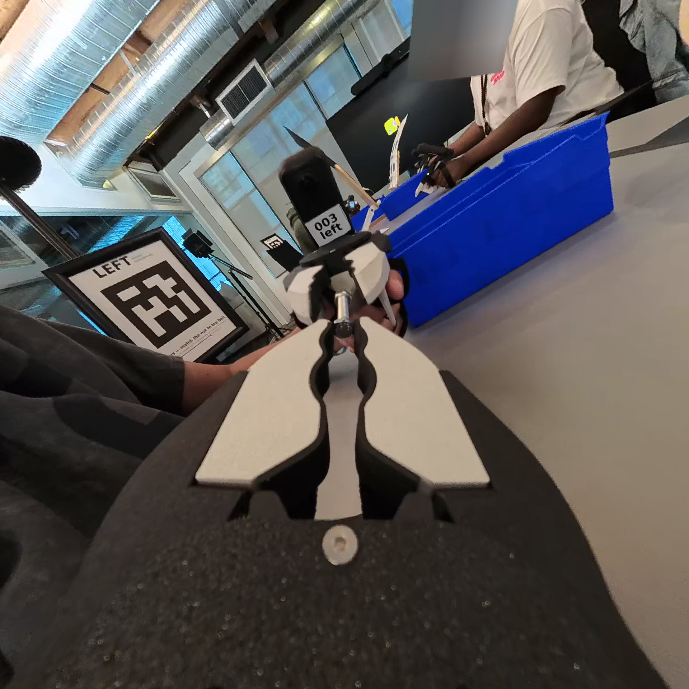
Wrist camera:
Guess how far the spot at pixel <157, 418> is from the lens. Around 11.4 in.
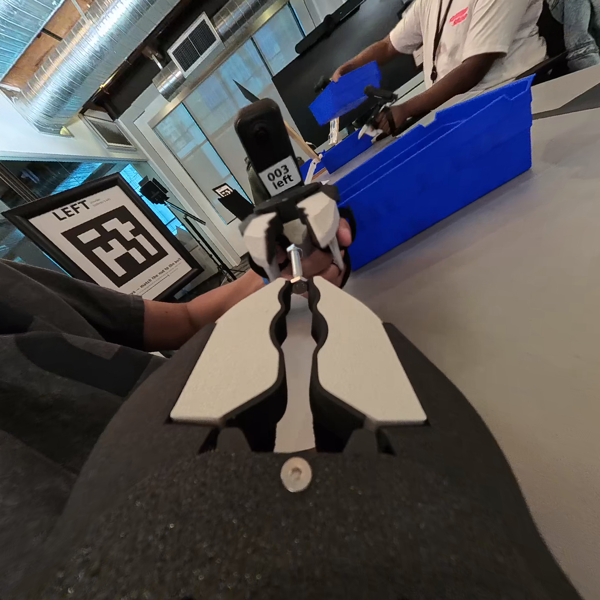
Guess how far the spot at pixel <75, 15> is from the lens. Around 100.9 in.
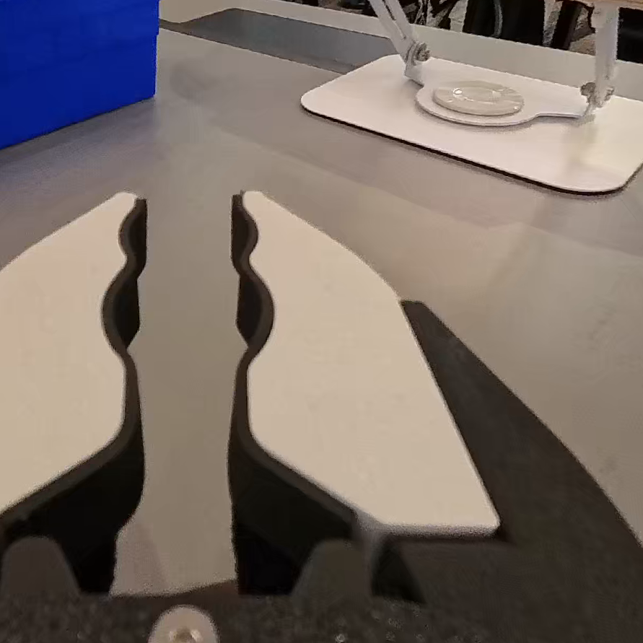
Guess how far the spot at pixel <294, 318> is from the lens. Around 3.6 in.
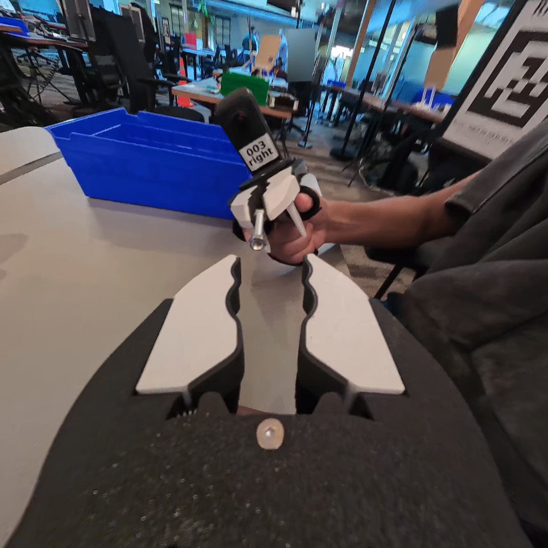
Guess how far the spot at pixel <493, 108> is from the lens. Around 21.6 in.
